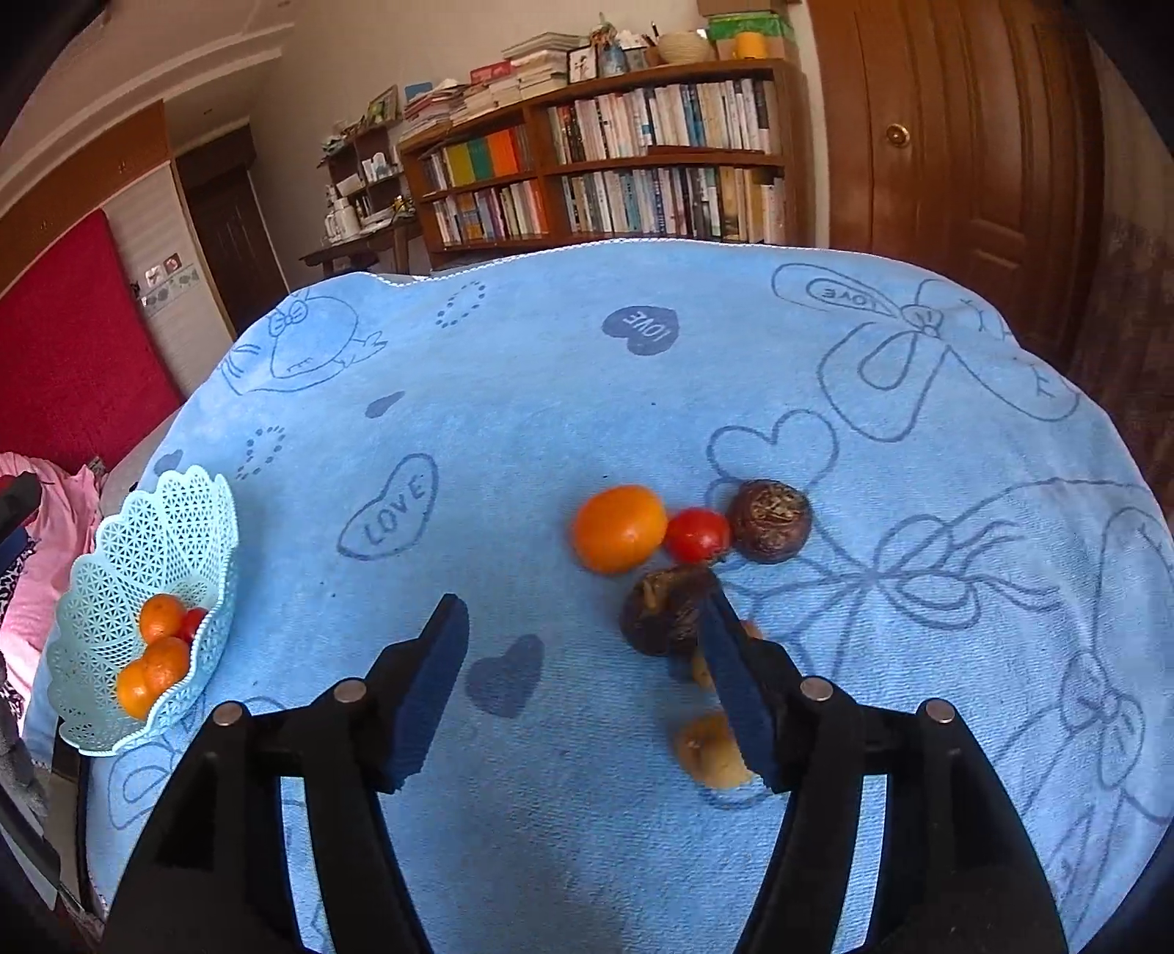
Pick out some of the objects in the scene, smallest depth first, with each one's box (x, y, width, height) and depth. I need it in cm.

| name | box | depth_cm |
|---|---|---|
| yellow potato | [674, 711, 80, 78] | 12.0 |
| orange fruit | [572, 485, 96, 90] | 18.2 |
| red cherry tomato | [664, 508, 68, 56] | 18.2 |
| wooden bookshelf | [398, 60, 416, 207] | 80.6 |
| wooden bookshelf | [318, 118, 86, 95] | 198.8 |

